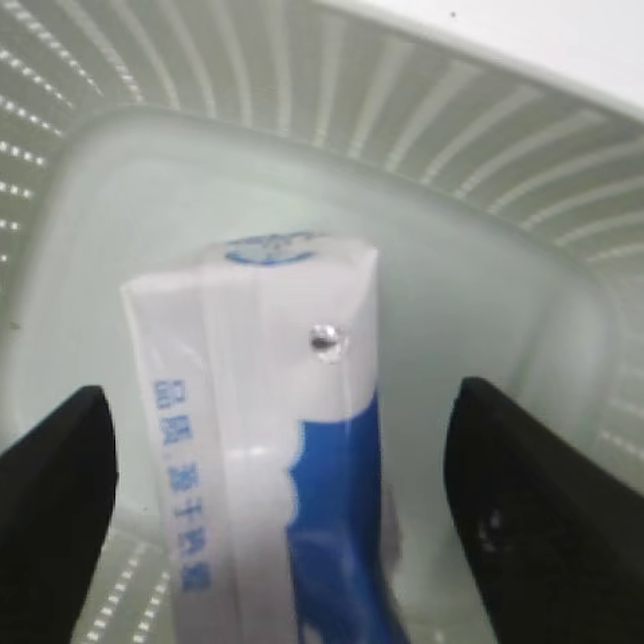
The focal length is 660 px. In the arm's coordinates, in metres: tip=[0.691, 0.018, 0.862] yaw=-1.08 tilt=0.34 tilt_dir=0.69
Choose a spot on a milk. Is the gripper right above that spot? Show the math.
Milk: at (262, 404)
Spot straight below the gripper: (283, 435)
Offset right in the picture ≈ -0.002 m
Offset up in the picture ≈ 0.013 m
Picture right, in the arm's axes = (cos(yaw), sin(yaw)) = (cos(-1.08), sin(-1.08)) = (0.471, -0.882)
Picture up, in the arm's axes = (-sin(yaw), cos(yaw)) = (0.882, 0.471)
Move = offset right × picture right + offset up × picture up = -0.002 × (0.471, -0.882) + 0.013 × (0.882, 0.471) = (0.011, 0.008) m
Goal = tip + move = (0.691, 0.018) + (0.011, 0.008) = (0.702, 0.026) m
Distance to move = √(0.011² + 0.008²) = 0.014 m
Lined up (within 0.02 m)? 0.014 < 0.02, so yes
